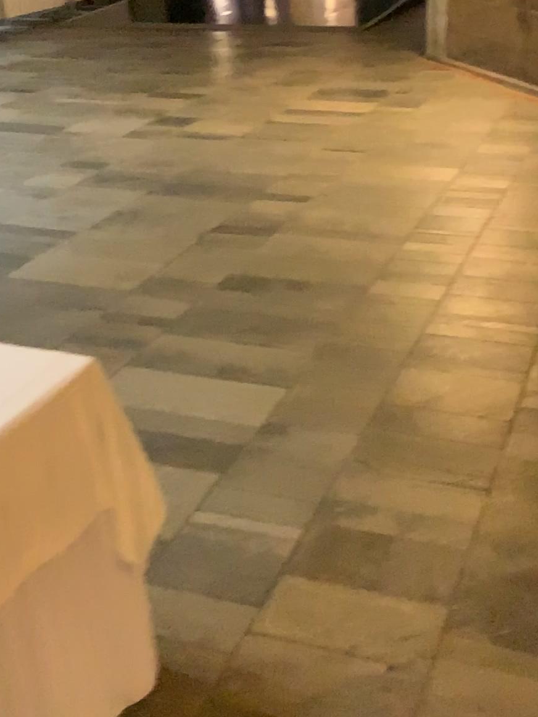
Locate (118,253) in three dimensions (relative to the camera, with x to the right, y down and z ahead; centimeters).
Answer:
(-66, -46, 431)

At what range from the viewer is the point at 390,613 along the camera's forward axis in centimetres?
220

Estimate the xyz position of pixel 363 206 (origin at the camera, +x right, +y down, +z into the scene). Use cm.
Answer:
(46, -73, 468)

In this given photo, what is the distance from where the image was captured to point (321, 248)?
13.9ft

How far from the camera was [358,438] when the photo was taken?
286 centimetres

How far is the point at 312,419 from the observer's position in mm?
2966

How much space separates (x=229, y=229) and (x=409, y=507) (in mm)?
2245

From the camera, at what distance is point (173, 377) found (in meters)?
3.26

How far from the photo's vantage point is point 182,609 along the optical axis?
224cm

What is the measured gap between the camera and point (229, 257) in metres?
4.19

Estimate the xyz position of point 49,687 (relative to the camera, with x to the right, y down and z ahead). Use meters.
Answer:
(-0.38, 0.56, 1.75)

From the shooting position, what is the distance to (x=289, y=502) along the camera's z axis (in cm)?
259

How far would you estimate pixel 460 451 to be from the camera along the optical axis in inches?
109

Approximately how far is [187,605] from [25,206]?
314 centimetres
